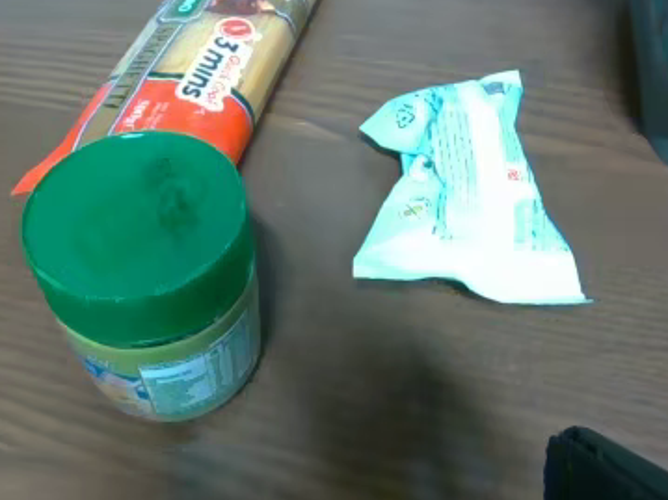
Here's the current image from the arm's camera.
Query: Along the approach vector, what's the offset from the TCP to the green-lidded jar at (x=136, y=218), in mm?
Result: 86
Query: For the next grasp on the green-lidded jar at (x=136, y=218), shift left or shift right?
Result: left
